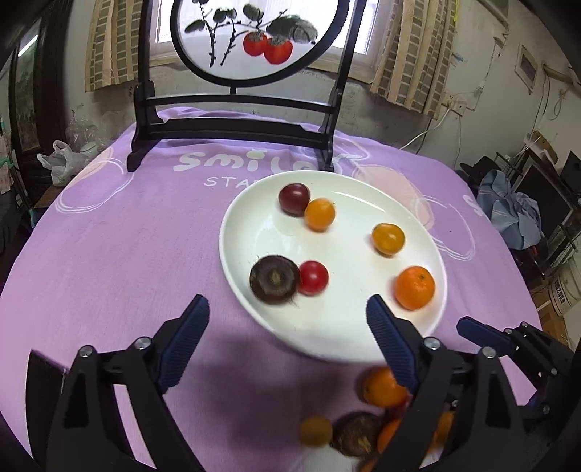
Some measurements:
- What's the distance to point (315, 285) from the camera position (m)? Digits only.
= 0.192
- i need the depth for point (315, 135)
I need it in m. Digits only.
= 0.359
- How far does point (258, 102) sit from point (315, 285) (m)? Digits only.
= 0.300
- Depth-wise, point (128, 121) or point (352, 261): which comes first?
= point (352, 261)
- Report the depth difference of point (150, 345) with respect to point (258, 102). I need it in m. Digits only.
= -0.249
